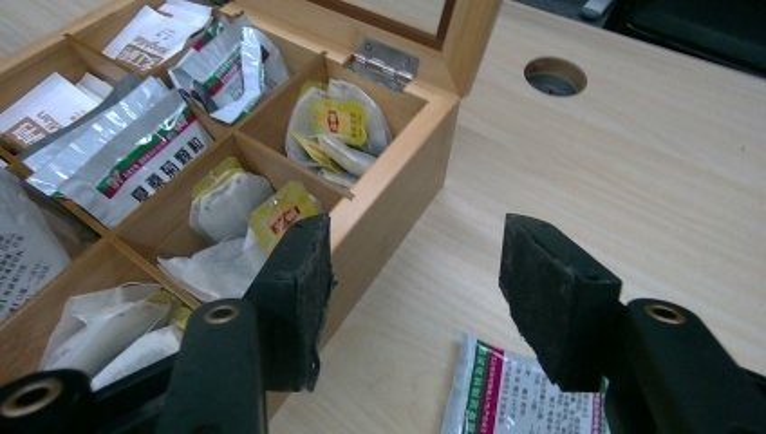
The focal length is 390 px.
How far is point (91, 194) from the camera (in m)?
0.164
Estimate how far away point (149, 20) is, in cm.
25.2
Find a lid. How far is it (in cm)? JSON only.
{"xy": [326, 24], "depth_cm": 22.0}
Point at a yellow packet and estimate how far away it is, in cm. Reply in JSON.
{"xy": [288, 207], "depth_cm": 16.4}
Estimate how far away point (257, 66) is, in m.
0.206
